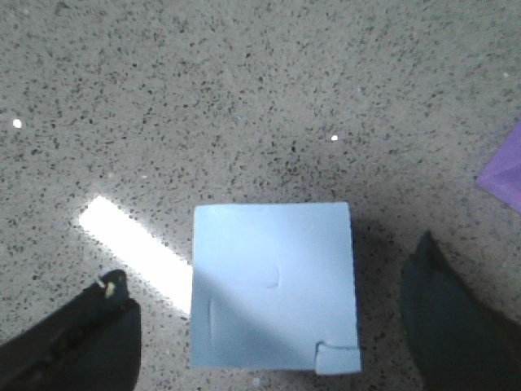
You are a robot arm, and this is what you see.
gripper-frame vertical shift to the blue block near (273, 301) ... 23 millimetres down
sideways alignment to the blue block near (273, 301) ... 3 millimetres to the right
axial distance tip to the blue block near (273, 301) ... 28 millimetres
